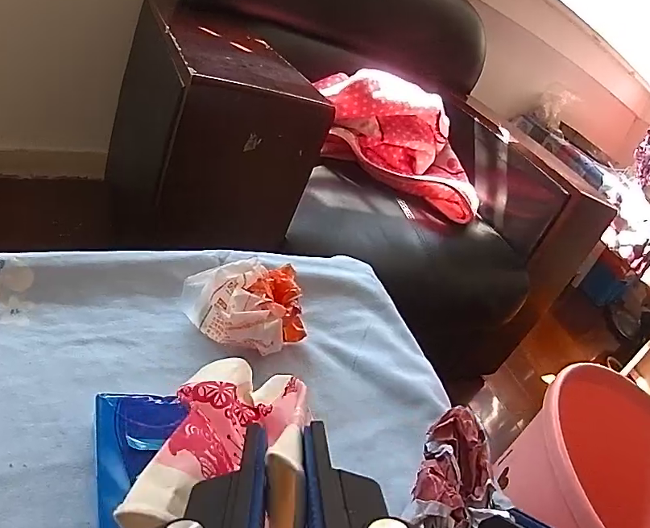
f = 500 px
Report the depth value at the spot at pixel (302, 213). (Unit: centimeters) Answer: 72.0 cm
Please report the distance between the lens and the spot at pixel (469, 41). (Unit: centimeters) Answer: 118.5 cm
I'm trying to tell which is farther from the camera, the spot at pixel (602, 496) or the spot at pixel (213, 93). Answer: The spot at pixel (213, 93)
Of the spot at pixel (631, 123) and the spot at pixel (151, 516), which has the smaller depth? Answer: The spot at pixel (151, 516)
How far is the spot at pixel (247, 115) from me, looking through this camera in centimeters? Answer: 53.5 cm
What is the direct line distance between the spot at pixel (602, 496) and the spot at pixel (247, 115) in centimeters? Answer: 55.2 cm
